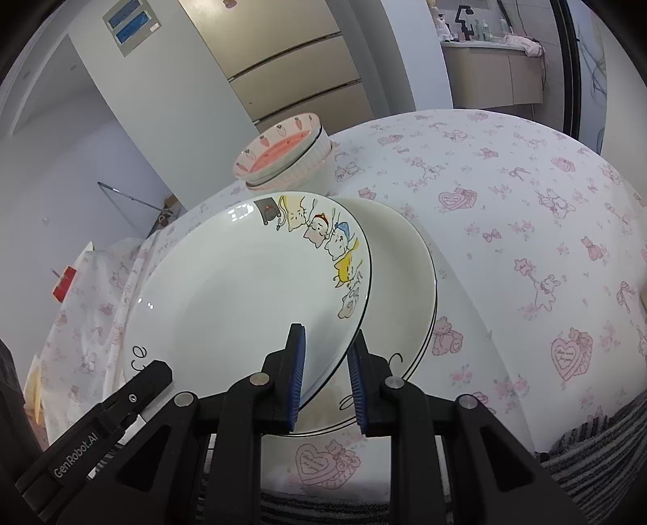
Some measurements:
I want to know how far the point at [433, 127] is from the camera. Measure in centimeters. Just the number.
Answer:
34.8
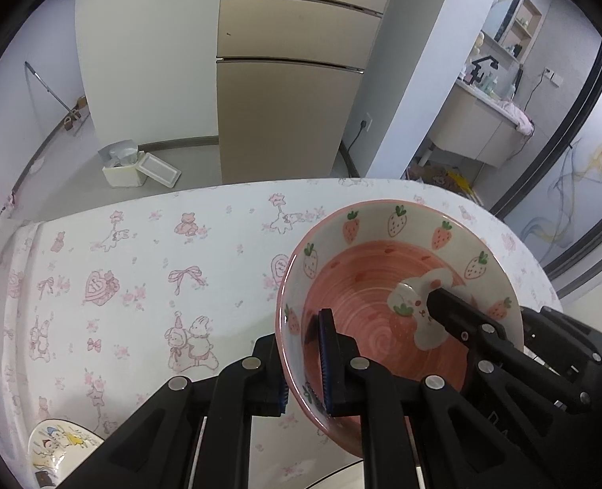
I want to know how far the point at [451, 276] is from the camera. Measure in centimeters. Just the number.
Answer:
12.4
